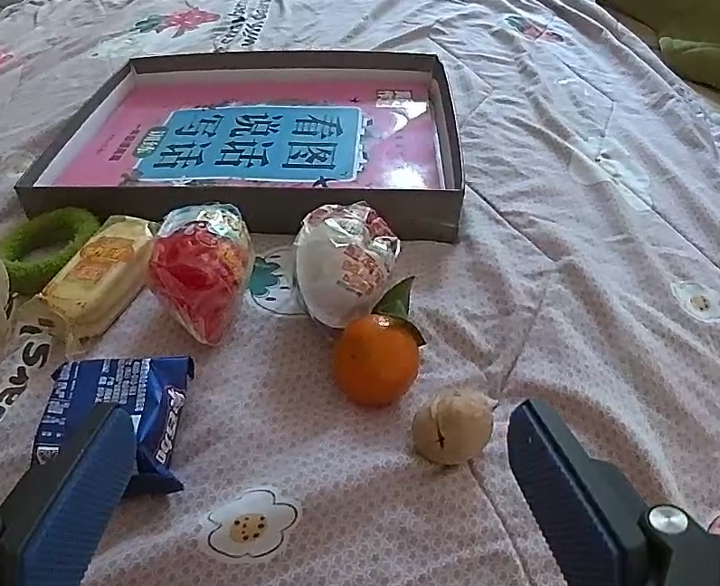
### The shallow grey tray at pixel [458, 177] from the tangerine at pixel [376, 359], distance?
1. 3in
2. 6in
2.

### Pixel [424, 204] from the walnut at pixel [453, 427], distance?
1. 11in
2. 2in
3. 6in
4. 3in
3.

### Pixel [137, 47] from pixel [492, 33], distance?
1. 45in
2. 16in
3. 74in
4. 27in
2.

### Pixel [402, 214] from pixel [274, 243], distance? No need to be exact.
3in

